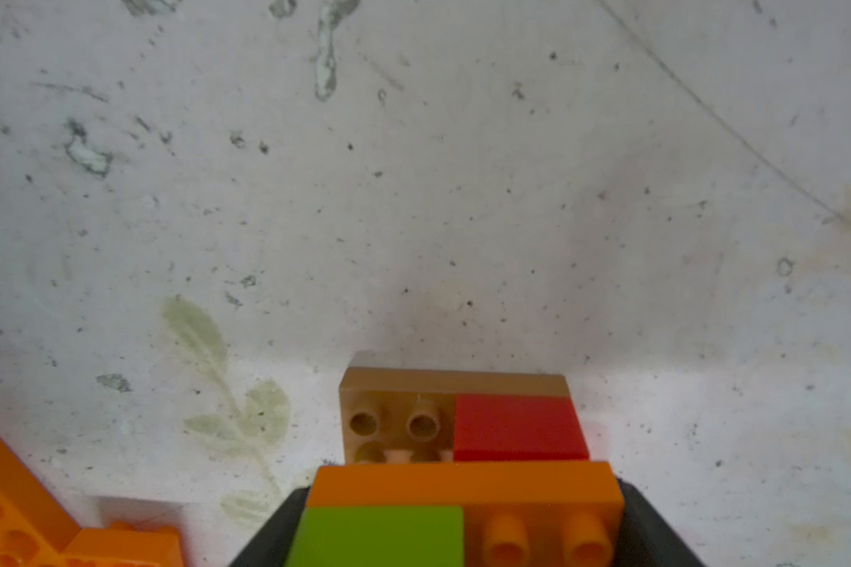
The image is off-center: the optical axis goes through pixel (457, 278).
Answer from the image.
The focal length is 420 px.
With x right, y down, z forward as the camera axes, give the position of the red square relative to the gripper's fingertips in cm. (1.2, -1.4, 0.9)
